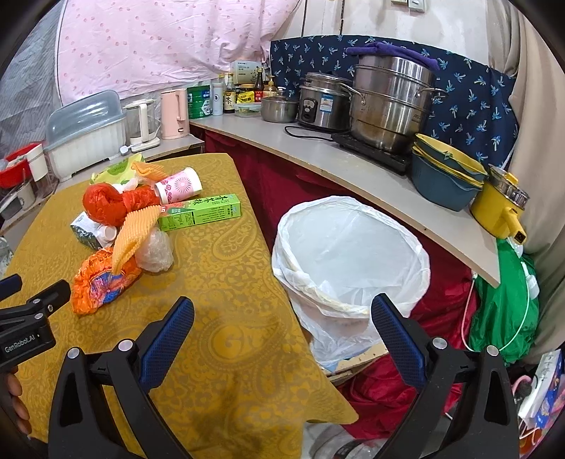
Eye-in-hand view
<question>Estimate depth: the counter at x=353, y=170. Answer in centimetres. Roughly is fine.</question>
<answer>Approximately 54 centimetres.</answer>
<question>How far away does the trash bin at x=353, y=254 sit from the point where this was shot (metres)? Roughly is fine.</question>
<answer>Approximately 0.47 metres.</answer>
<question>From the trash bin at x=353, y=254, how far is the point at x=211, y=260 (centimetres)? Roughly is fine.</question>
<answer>Just about 31 centimetres.</answer>
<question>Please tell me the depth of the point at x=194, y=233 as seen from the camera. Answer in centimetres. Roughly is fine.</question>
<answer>34 centimetres, roughly.</answer>
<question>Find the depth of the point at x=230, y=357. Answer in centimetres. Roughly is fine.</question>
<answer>Depth: 20 centimetres.</answer>
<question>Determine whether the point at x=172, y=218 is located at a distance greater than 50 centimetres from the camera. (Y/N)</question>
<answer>N.</answer>
